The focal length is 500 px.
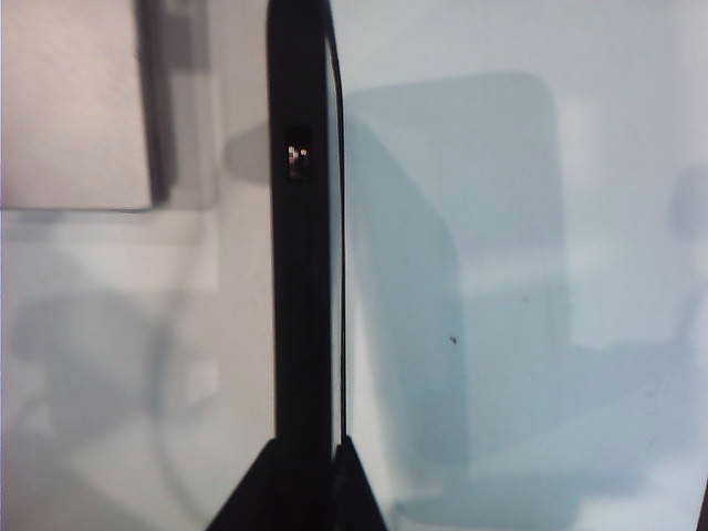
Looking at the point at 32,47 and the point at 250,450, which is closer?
the point at 32,47

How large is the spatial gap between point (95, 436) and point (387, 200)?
15.5 cm

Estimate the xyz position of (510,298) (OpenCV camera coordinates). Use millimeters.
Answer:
(53, 12, 178)

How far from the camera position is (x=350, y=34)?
0.528 ft

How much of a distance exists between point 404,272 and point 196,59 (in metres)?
0.10

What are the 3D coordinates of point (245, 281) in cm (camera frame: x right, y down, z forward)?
(-4.2, 0.7, 18.5)

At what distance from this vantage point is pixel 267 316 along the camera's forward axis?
18.8 cm

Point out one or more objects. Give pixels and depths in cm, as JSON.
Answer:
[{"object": "slim black phone", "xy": [301, 277], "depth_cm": 8.6}, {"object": "glossy white table", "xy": [531, 277], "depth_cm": 17.5}]

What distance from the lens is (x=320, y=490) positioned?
84mm

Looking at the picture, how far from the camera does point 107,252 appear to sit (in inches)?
7.35

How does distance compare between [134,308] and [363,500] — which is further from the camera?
[134,308]

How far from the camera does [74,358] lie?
0.20 meters

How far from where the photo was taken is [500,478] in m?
0.20

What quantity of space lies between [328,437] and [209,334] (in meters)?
0.11

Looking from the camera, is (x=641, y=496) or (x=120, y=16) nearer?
(x=120, y=16)

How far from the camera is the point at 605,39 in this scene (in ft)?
0.51

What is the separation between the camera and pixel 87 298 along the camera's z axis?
0.630 ft
